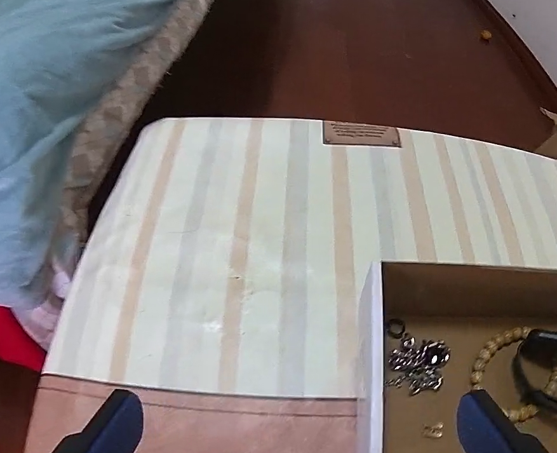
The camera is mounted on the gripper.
(1) Could you check which is nearer to the camera, point (331, 391) or point (302, 42)?
[a] point (302, 42) [b] point (331, 391)
Solution: [b] point (331, 391)
(2) camera to point (233, 5) distance pls
[a] 111.1 cm [b] 233.3 cm [c] 161.0 cm
Solution: [c] 161.0 cm
(3) Point (158, 110) is how far from the camera?
[a] 237.6 cm [b] 493.6 cm [c] 114.4 cm
Solution: [c] 114.4 cm
